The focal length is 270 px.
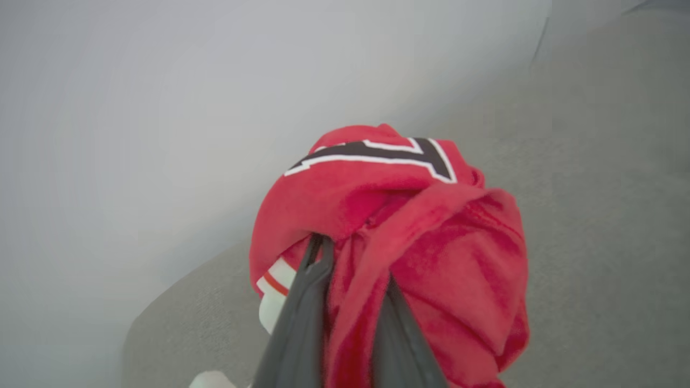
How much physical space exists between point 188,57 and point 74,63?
105mm

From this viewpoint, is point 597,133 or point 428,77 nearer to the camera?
point 597,133

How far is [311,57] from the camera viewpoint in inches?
14.12

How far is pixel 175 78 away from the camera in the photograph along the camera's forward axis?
0.30 m

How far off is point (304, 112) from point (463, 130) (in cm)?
23.9

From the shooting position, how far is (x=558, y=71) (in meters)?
0.39

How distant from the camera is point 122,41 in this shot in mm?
253

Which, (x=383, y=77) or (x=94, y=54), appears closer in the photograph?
(x=94, y=54)

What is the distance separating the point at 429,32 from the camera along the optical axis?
1.369 ft

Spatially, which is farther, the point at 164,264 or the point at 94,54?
the point at 164,264

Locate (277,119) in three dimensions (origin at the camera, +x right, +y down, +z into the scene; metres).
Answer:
(-0.102, -0.103, 0.402)

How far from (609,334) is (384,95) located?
41.6 cm

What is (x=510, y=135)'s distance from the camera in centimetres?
35.0

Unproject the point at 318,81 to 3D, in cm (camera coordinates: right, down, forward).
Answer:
(-3.8, -15.5, 39.0)

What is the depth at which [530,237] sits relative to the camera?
0.28 metres

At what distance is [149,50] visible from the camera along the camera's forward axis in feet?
0.89

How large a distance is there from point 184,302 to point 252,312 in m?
0.12

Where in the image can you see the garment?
(431, 242)
